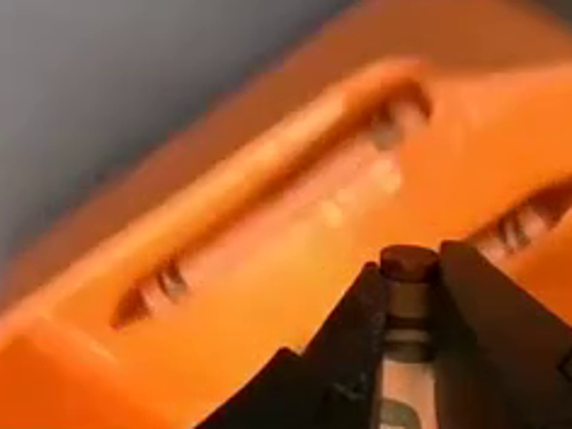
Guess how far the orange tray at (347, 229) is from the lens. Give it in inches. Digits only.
7.3
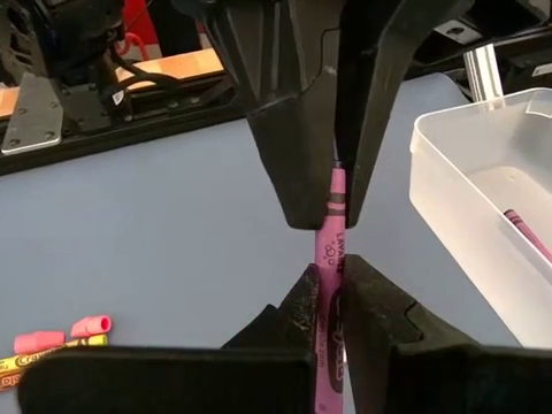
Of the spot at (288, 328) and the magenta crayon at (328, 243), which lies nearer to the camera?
spot at (288, 328)
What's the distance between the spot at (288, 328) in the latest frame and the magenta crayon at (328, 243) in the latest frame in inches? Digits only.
1.6
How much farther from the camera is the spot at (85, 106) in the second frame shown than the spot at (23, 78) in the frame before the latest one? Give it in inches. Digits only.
6.6
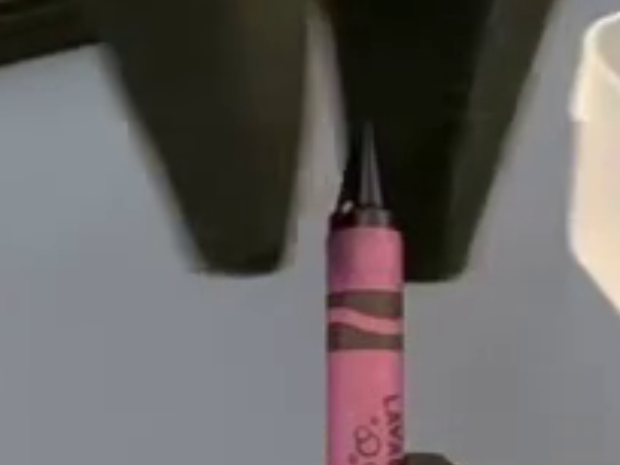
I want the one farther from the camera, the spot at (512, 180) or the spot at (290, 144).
spot at (512, 180)
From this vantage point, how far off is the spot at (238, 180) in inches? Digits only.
3.7
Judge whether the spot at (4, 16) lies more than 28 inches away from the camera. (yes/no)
no
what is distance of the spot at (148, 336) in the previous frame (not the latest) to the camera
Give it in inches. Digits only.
8.9
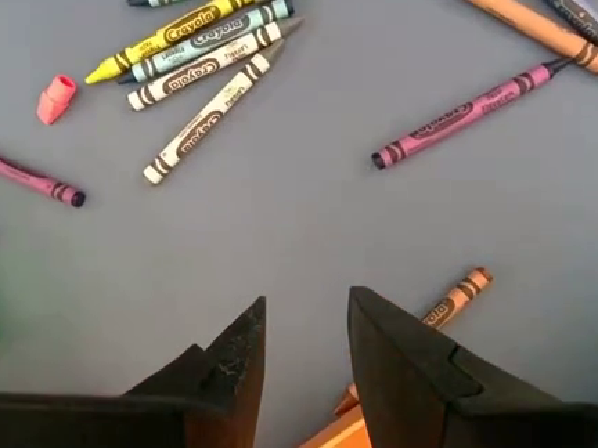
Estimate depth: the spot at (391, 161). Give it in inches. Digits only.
8.0
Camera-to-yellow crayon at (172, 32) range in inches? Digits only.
8.1
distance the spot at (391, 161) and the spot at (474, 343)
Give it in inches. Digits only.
3.5
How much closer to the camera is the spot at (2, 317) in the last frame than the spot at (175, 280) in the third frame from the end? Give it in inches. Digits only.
1.6
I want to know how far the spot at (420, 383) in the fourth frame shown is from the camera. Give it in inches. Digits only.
2.7
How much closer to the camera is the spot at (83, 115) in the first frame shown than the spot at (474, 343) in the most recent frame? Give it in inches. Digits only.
1.6
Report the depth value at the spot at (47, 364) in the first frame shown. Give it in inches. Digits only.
7.3
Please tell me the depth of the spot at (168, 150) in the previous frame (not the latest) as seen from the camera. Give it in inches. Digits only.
3.8
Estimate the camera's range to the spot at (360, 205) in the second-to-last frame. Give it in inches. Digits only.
4.3
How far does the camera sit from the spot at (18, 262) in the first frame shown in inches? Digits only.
7.0
